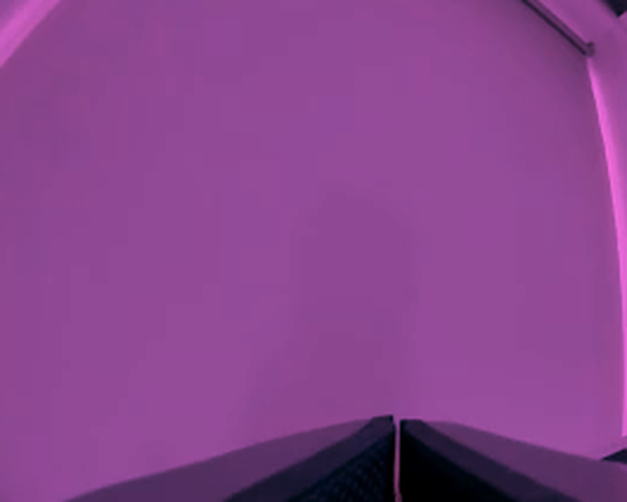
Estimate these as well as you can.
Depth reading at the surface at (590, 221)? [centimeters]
82.1

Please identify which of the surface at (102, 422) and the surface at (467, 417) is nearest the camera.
surface at (102, 422)

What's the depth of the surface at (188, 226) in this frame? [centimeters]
50.4

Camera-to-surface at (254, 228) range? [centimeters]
53.1

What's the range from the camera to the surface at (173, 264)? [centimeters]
48.6

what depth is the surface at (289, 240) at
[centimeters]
54.2

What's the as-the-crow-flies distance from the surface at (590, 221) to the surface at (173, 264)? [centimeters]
103.2

